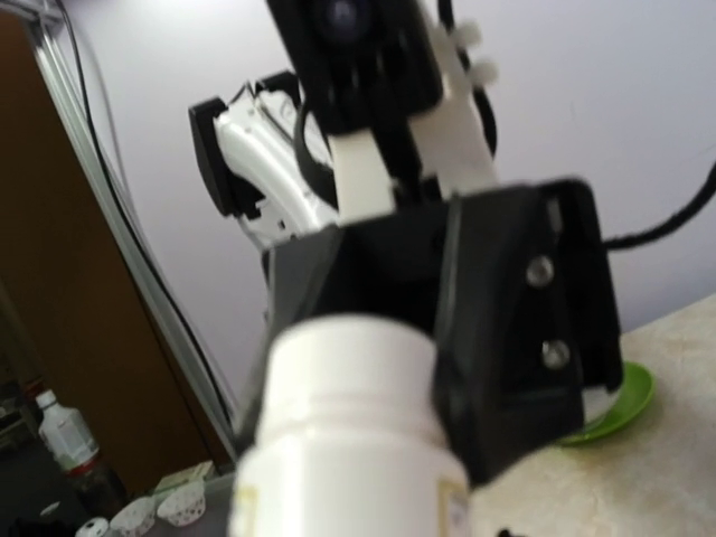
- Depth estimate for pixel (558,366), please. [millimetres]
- 131mm.
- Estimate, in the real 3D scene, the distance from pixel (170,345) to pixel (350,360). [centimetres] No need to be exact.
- 76cm.
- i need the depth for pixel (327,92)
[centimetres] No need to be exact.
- 14cm.
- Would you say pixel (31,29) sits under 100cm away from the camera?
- Yes.
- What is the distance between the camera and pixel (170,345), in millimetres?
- 784mm.
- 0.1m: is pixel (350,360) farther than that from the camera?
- No.
